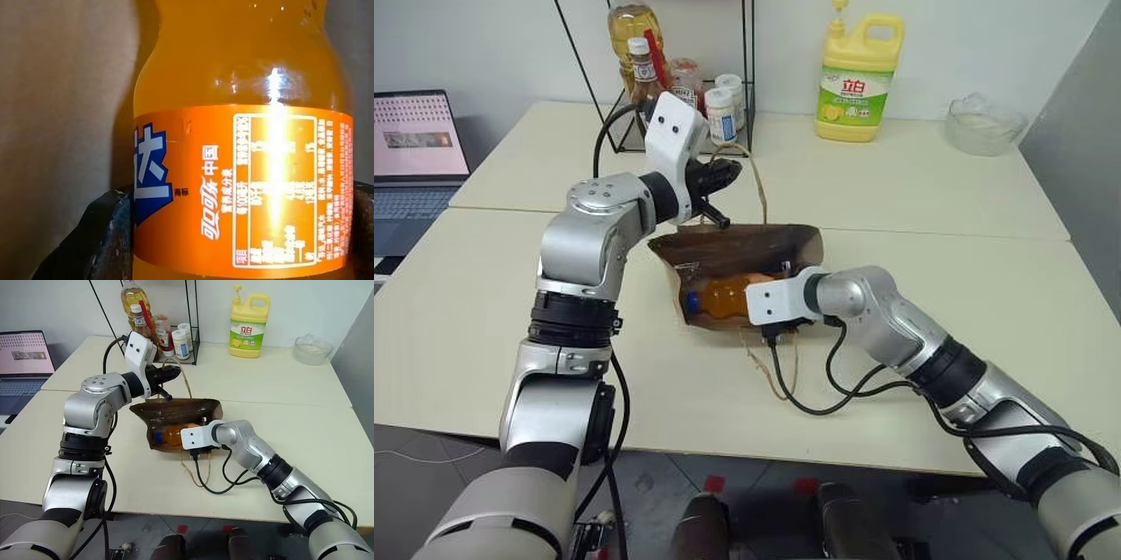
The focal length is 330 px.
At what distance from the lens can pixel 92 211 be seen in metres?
0.076

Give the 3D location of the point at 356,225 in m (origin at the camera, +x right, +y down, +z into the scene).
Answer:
(0.044, 0.022, 0.080)

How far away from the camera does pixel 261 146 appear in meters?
0.068

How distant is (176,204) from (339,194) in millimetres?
38

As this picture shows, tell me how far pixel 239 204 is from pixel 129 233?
3.1 cm

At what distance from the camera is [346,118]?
7.8 cm

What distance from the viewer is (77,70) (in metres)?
0.102

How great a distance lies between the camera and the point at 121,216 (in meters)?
0.077

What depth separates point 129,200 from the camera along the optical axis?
0.271ft

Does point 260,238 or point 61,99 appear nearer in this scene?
point 260,238

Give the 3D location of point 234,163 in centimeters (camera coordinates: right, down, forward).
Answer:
(1.0, 0.5, 6.8)

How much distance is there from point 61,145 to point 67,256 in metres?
0.042

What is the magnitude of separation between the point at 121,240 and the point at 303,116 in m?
0.050

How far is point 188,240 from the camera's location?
0.069 meters

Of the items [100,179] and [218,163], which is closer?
[218,163]

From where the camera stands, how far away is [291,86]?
73 mm

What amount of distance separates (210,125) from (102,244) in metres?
0.033

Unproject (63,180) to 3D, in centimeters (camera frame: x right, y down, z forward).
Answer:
(-3.7, 1.2, 9.7)

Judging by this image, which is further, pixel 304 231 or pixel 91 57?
pixel 91 57

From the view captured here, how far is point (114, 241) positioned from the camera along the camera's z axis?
71mm
